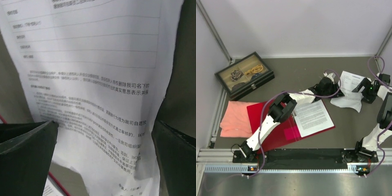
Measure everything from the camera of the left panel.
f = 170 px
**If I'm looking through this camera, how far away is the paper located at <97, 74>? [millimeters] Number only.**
155

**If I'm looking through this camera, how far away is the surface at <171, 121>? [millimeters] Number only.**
140

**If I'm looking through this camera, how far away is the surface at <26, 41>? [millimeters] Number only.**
197

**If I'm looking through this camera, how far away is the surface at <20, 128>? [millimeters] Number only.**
222

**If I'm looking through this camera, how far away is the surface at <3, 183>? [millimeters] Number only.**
74

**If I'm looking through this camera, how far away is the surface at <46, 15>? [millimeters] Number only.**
167

